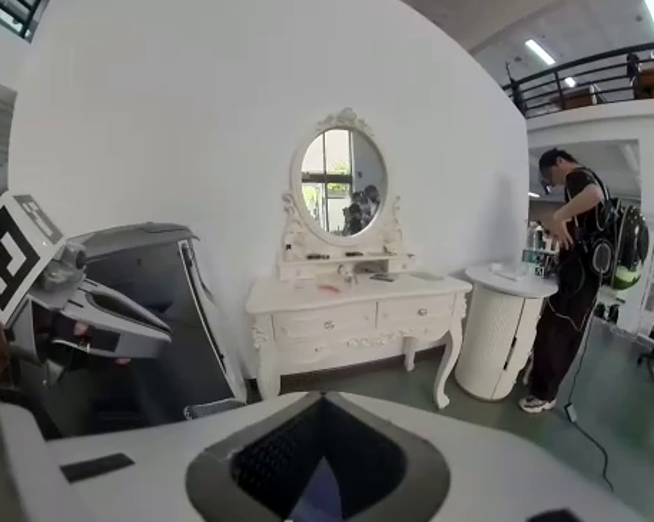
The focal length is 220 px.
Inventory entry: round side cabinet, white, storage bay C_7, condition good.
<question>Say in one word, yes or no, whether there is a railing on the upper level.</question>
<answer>Yes</answer>
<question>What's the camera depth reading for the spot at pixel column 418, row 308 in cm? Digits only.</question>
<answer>84.5</answer>
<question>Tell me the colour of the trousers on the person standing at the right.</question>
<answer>The person's trousers are black.</answer>
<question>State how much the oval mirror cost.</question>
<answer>The photo can't tell me what the mirror cost.</answer>
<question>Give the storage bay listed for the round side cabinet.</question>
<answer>Storage bay C_7</answer>
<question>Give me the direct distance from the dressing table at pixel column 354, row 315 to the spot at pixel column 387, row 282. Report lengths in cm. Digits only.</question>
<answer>25.4</answer>
